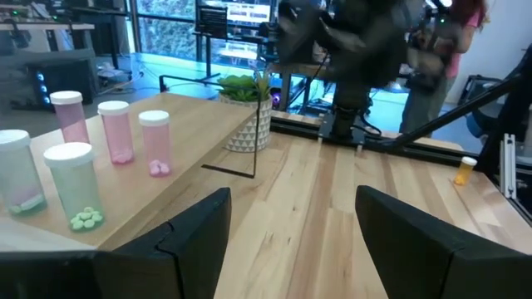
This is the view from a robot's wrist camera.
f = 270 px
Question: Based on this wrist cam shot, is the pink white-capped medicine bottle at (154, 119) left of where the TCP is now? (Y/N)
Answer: Y

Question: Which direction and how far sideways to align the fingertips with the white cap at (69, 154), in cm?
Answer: For the white cap at (69, 154): 14.1 centimetres left.

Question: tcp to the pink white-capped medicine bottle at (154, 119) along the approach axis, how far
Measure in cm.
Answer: 14.2 centimetres forward.

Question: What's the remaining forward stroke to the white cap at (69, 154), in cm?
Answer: Approx. 6.6 centimetres.

